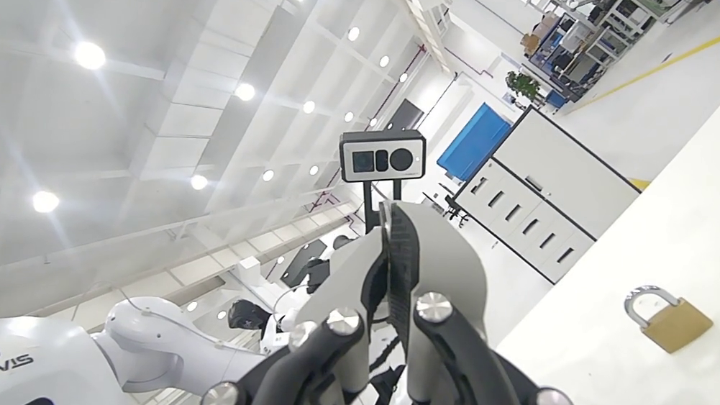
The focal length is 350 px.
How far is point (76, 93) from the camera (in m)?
2.665
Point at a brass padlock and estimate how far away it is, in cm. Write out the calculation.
Pixel: (680, 321)
Edge pixels: (648, 337), (679, 298)
Size in pixels = √((679 - 648)² + (337 - 298)²) = 50 px
Physical size ≈ 4.1 cm
Distance from the camera = focal length · physical size / size in pixels = 350 · 4.1 / 50 = 28.7 cm
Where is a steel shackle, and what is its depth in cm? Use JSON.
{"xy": [644, 290], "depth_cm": 28.1}
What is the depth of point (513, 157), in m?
2.039
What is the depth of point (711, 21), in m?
2.850
